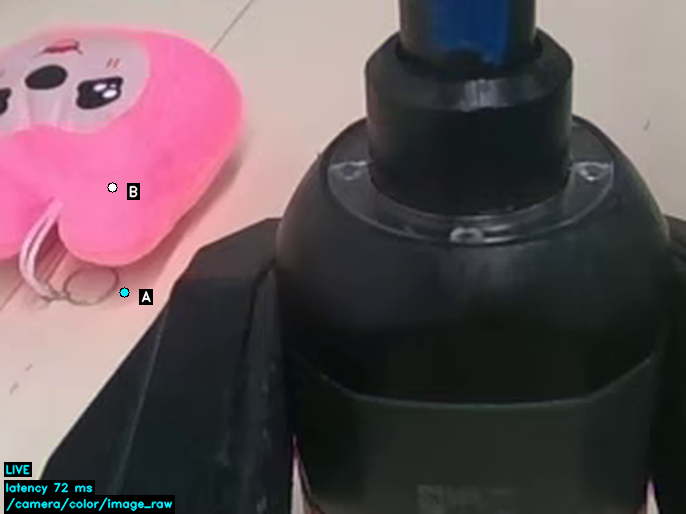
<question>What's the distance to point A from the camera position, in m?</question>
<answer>~0.299 metres</answer>
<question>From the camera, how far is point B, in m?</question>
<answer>~0.278 metres</answer>
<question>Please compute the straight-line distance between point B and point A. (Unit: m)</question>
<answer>~0.037 metres</answer>
